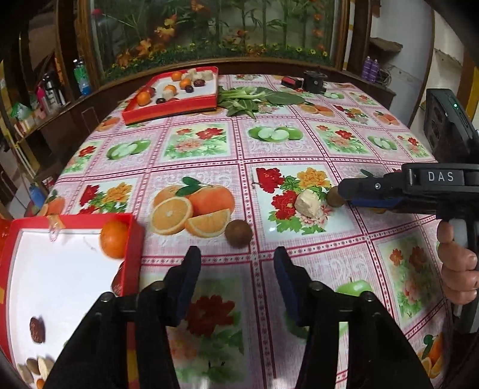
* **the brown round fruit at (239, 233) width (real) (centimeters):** 2
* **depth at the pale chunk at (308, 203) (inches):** 6
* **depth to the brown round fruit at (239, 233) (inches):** 6
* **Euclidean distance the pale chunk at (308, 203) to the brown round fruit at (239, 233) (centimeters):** 7
